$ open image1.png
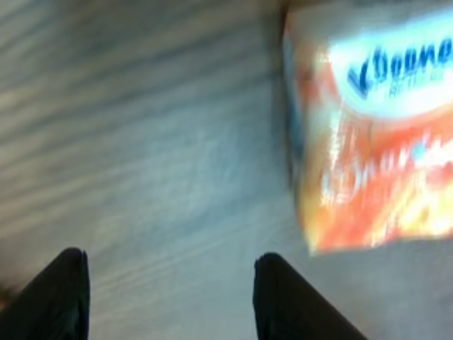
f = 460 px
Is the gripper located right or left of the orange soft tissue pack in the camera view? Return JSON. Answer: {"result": "left"}
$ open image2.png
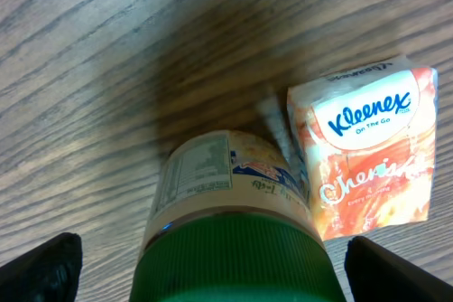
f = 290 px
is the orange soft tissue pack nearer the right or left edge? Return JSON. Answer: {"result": "right"}
